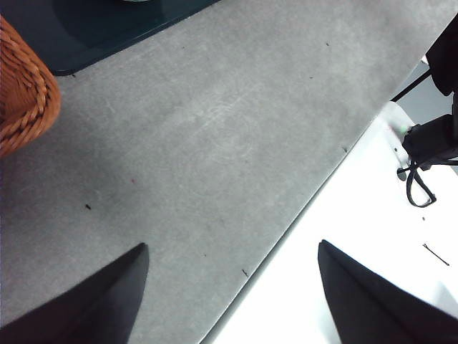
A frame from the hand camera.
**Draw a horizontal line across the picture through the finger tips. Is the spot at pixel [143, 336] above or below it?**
below

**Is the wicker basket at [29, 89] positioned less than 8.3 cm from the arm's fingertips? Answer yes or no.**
no

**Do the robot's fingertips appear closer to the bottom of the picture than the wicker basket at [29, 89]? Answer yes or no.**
yes

